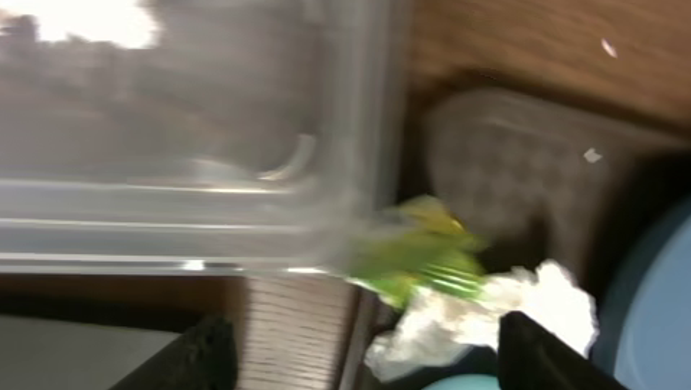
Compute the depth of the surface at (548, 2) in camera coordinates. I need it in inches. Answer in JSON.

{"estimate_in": 9.4}

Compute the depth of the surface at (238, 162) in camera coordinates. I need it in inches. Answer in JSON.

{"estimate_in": 9.1}

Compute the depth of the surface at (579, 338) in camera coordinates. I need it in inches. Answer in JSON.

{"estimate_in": 8.7}

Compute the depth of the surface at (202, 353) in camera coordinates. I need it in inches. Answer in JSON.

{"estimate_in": 3.2}

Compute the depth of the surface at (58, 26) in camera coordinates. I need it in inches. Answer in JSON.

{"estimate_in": 8.3}

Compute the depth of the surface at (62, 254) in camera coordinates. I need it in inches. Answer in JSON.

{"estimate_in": 9.0}

